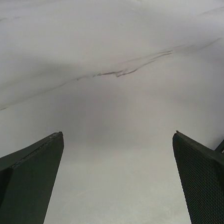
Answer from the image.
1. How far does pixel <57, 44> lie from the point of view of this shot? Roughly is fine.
23 centimeters.
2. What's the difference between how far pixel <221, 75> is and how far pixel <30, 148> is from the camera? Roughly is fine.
18 centimeters.
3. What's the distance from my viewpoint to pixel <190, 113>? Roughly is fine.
26 centimeters.
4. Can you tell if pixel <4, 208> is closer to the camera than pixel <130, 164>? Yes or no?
Yes.
